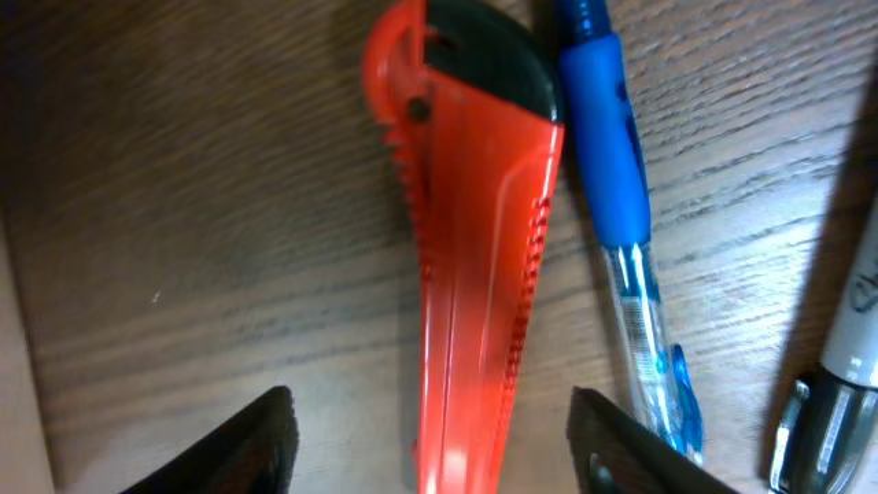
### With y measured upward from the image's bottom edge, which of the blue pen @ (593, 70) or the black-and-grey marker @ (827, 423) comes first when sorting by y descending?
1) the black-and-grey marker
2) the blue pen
2

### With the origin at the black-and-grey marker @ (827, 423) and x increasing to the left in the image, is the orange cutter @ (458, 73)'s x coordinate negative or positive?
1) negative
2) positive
2

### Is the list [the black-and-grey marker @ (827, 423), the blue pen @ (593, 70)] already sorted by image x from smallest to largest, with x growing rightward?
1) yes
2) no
2

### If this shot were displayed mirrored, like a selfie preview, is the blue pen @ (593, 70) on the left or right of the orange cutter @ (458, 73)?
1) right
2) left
2

